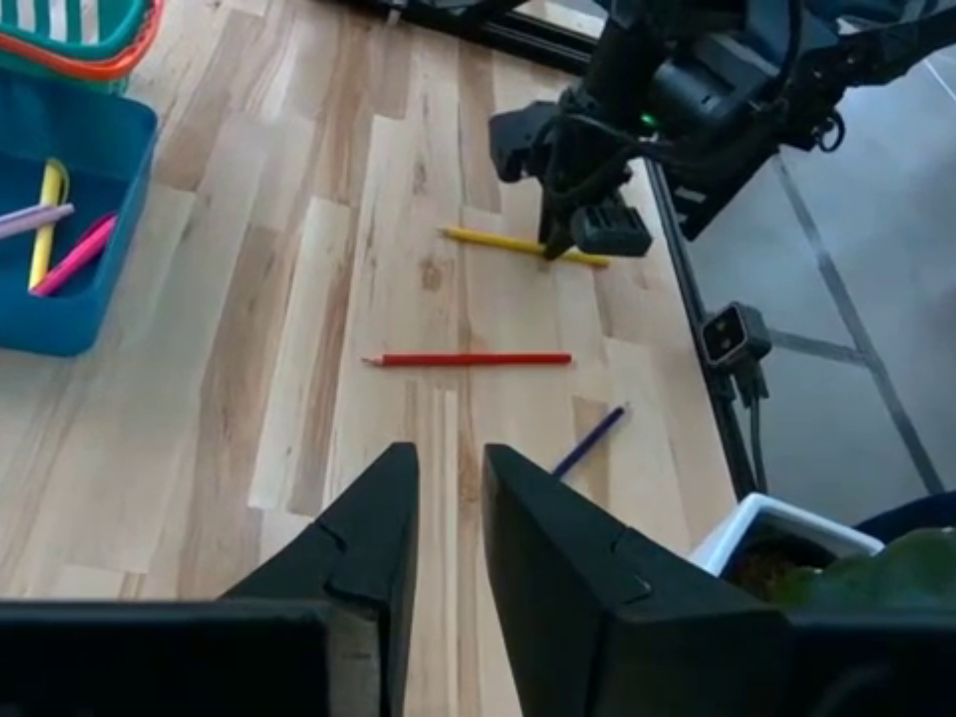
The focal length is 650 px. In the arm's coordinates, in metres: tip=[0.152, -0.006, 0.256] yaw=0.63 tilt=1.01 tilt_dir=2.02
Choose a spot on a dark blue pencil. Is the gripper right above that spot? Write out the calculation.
Dark blue pencil: at (588, 441)
Spot straight below the gripper: (272, 713)
Error right in the picture ≈ 0.213 m
Error up in the picture ≈ 0.191 m
Picture right, in the arm's axes = (cos(yaw), sin(yaw)) = (cos(0.63), sin(0.63)) = (0.808, 0.589)
Picture up, in the arm's axes = (-sin(yaw), cos(yaw)) = (-0.589, 0.808)
Move = error right × picture right + error up × picture up = 0.213 × (0.808, 0.589) + 0.191 × (-0.589, 0.808) = (0.060, 0.280) m
Target = tip + move = (0.152, -0.006) + (0.060, 0.280) = (0.212, 0.274) m
Length of the move = √(0.060² + 0.280²) = 0.286 m
Lined up (within 0.02 m)? 0.286 ≥ 0.02, so no
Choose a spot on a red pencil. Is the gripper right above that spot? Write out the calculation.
Red pencil: at (393, 359)
Spot straight below the gripper: (272, 713)
Error right in the picture ≈ 0.060 m
Error up in the picture ≈ 0.233 m
Picture right, in the arm's axes = (cos(yaw), sin(yaw)) = (cos(0.63), sin(0.63)) = (0.808, 0.589)
Picture up, in the arm's axes = (-sin(yaw), cos(yaw)) = (-0.589, 0.808)
Move = error right × picture right + error up × picture up = 0.060 × (0.808, 0.589) + 0.233 × (-0.589, 0.808) = (-0.089, 0.224) m
Target = tip + move = (0.152, -0.006) + (-0.089, 0.224) = (0.063, 0.218) m
Length of the move = √((-0.089)² + 0.224²) = 0.241 m
Lined up (within 0.02 m)? 0.241 ≥ 0.02, so no
